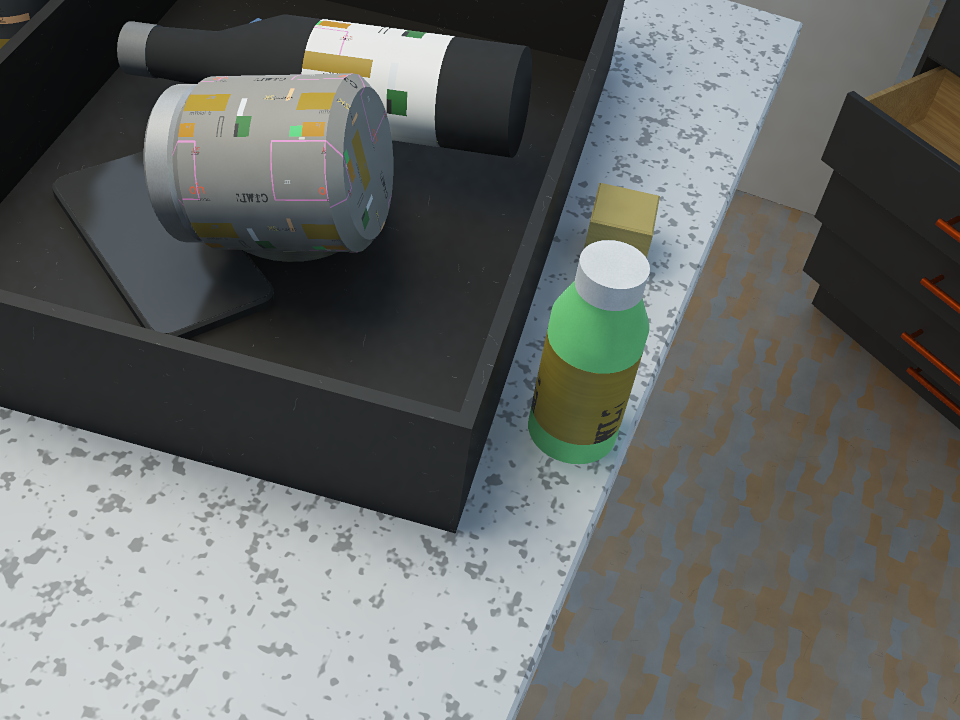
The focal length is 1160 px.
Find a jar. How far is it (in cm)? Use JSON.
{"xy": [271, 162], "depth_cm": 51.3}
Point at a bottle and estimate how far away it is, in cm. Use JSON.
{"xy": [396, 63], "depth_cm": 61.3}
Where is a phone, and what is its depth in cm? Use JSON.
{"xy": [155, 260], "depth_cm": 60.3}
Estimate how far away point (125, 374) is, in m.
0.500
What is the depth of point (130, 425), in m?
0.527
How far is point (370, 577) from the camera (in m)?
0.502
